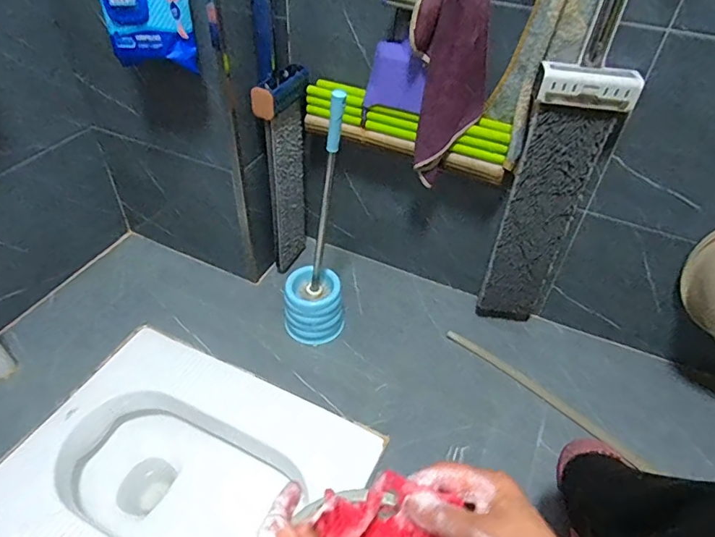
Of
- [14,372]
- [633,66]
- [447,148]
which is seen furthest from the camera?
[14,372]

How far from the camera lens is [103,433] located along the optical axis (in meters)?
0.84

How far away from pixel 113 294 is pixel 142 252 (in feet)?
0.43

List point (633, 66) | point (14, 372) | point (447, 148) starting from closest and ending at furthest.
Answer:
point (633, 66) < point (447, 148) < point (14, 372)

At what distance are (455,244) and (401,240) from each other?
132mm

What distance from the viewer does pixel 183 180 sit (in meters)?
0.98

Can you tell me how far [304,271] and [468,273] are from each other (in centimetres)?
35.9

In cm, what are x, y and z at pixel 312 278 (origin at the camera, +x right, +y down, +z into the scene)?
(-8.9, 2.1, 95.4)

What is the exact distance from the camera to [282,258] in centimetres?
108.8

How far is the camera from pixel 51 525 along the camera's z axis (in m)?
0.72

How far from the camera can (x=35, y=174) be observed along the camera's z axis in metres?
0.93

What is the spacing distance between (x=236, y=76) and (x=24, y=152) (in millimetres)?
451

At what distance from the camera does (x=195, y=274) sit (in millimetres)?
1103

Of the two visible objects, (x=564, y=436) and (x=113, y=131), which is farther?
(x=113, y=131)

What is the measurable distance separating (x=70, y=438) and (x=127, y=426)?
6.73 inches

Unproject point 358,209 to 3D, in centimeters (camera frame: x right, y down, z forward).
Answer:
(0.4, -13.3, 108.4)

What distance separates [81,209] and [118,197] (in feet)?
0.29

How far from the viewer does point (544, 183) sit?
31.28 inches

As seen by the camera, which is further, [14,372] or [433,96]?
[14,372]

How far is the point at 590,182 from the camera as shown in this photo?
2.582 feet

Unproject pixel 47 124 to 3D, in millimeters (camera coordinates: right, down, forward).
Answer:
(-593, -275, 915)

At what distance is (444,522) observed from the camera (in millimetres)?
321

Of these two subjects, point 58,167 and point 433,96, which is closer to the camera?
point 433,96
